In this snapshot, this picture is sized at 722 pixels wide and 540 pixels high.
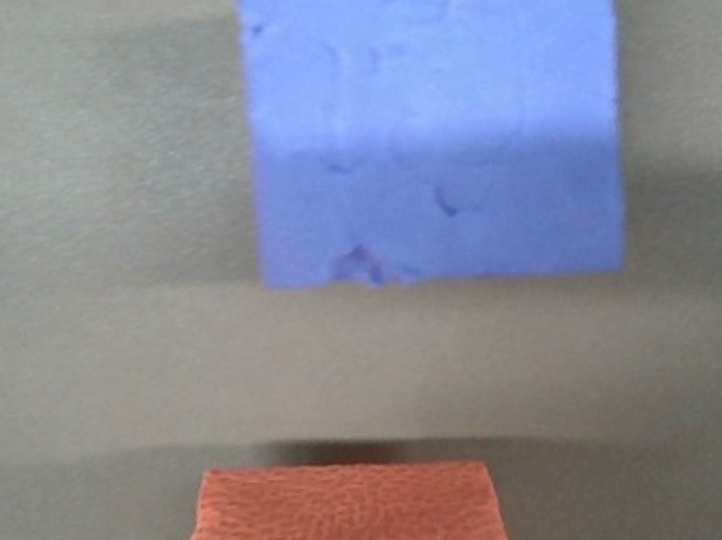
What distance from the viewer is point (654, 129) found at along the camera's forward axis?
0.187m

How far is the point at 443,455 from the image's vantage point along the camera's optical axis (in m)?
0.198

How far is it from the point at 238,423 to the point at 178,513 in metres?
0.028

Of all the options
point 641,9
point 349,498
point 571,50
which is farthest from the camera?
point 641,9

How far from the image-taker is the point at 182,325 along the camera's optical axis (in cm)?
19.8

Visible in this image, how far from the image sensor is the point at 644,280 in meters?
0.191

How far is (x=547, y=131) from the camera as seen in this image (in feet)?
0.430

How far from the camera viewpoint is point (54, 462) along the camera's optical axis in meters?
0.203

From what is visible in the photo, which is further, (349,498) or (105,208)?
(105,208)

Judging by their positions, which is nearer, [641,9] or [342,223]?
[342,223]

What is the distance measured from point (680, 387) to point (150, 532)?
0.134 metres

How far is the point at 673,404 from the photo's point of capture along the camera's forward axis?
0.193 meters

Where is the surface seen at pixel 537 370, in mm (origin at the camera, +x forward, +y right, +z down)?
(194, 42, 24)

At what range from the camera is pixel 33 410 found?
0.202 m

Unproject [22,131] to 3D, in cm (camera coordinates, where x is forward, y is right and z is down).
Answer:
(19.5, -7.7, -3.2)

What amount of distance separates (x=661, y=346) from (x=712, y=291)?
0.058 feet

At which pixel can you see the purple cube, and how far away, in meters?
(434, 112), 0.132 meters
